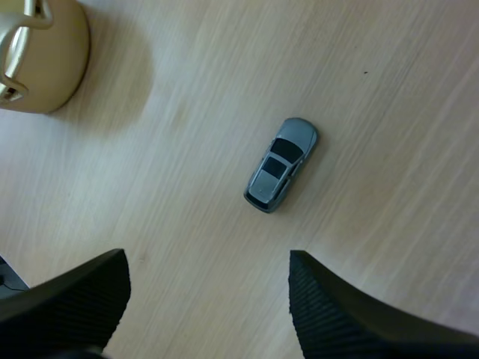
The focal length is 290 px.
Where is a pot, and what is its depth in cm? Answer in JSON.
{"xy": [43, 33], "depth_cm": 23.1}
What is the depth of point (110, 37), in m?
0.28
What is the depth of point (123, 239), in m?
0.27
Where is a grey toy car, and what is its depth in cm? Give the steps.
Position in the image: (295, 141)
Opposite edges: (255, 206), (307, 121)
Size in pixels = sqrt((307 - 255)^2 + (206 - 121)^2) = 100 px
Real size ≈ 6.5 cm
Depth = focal length * real size / size in pixels = 290 * 6.5 / 100 = 18.9 cm
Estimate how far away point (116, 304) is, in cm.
10.4
